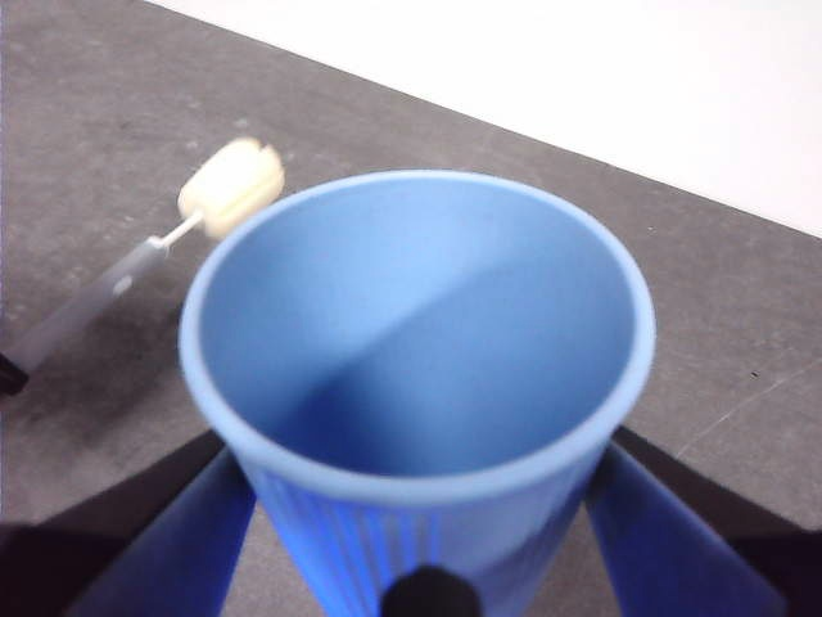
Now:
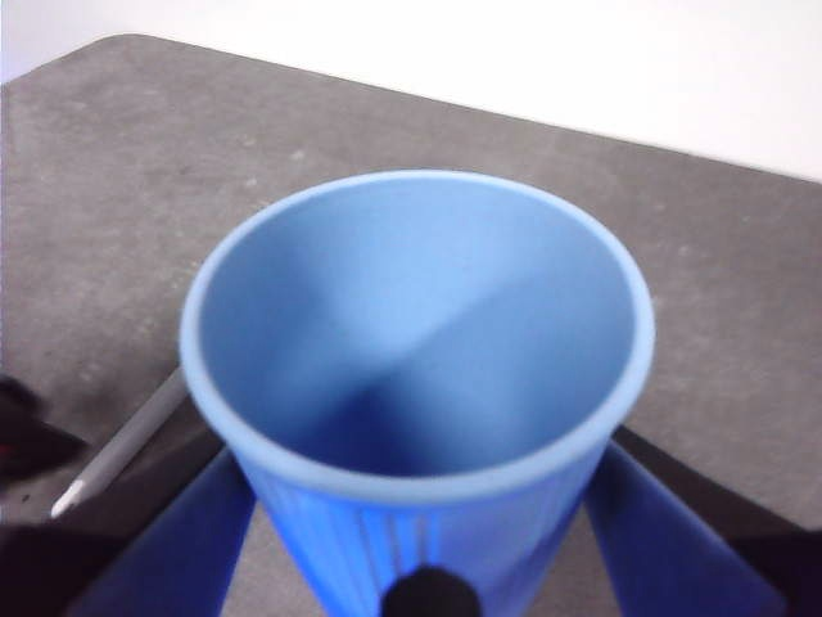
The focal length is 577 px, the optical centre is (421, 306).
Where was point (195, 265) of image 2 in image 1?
[130, 221]
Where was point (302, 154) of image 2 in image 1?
[246, 122]
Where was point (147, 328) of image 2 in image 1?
[76, 275]
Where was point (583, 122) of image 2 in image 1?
[518, 124]
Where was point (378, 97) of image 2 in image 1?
[326, 75]
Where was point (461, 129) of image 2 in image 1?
[405, 117]
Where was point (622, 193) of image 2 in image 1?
hidden
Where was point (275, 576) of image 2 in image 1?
hidden
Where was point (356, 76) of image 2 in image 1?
[306, 52]
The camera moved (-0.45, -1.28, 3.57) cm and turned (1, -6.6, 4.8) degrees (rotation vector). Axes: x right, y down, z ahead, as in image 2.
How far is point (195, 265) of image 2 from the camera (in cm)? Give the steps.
In image 1: (130, 221)
Lens distortion: small
With the camera's turn undone = (130, 221) rotated by (-1, 6.6, -4.8) degrees = (204, 256)
Shift in x = 204 - 195 = 9 px, too small to triangulate
Depth ≈ 52.4 cm
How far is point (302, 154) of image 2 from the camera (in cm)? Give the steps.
In image 1: (246, 122)
Lens distortion: small
With the camera's turn undone = (246, 122) rotated by (-1, 6.6, -4.8) degrees = (303, 150)
Shift in y = 150 - 154 = -4 px, too small to triangulate
Depth ≈ 66.0 cm
